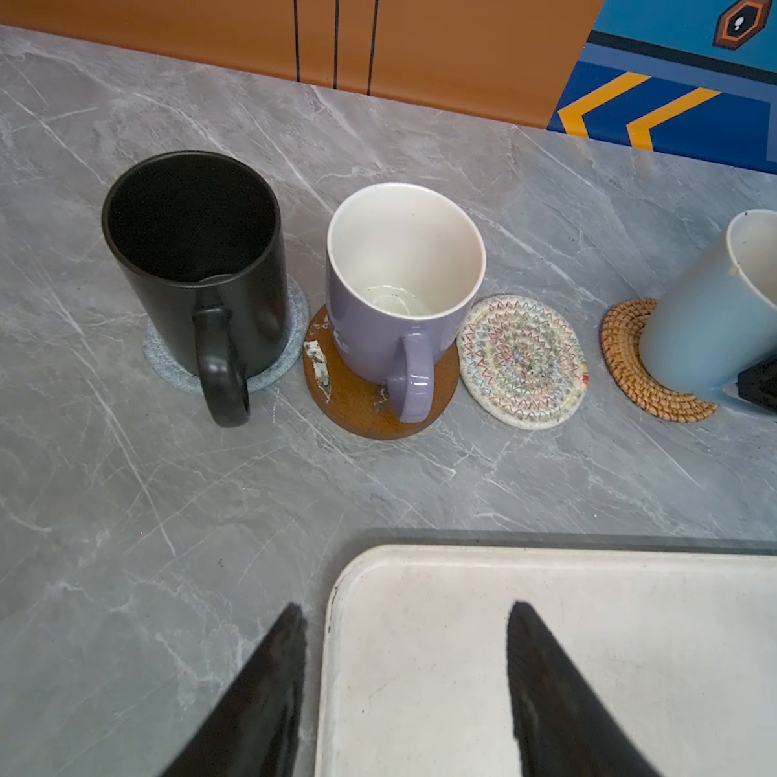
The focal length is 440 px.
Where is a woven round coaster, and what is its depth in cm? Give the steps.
Location: (521, 354)
Edge pixels: (515, 295), (531, 429)
Size in pixels = sqrt((531 - 515)^2 + (429 - 295)^2) = 135 px
Real size: about 10.5 cm
Distance from the camera = focal length * real size / size in pixels = 440 * 10.5 / 135 = 34.2 cm
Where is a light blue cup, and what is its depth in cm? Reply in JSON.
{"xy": [763, 265], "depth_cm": 29.6}
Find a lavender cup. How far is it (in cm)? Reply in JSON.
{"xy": [405, 244], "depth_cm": 28.2}
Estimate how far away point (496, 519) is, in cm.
28.0
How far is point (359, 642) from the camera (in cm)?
23.6
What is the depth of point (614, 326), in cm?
36.0
